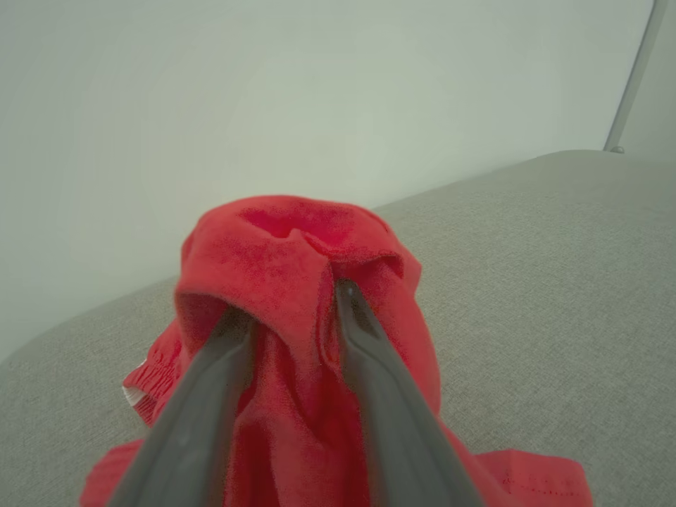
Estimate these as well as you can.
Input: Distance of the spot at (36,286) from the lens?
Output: 0.316 m
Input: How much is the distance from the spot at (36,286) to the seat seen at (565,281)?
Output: 0.488 m
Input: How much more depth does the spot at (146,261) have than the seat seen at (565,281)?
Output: 0.082 m
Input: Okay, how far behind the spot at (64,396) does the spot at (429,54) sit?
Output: 0.259 m
